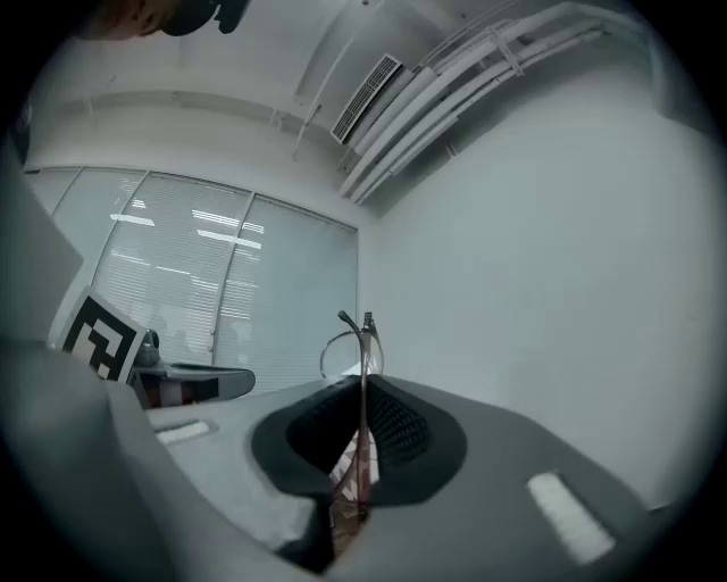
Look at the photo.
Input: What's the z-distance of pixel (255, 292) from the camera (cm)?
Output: Roughly 106.7 cm from the viewpoint.
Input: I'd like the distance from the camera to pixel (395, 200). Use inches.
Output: About 66.9 in from the camera.
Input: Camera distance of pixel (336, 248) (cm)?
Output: Approximately 153.7 cm.
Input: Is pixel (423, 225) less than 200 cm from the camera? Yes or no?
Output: yes
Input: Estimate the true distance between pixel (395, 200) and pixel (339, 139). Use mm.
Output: It comes to 825 mm.
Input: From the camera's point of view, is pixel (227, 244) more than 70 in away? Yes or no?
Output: no
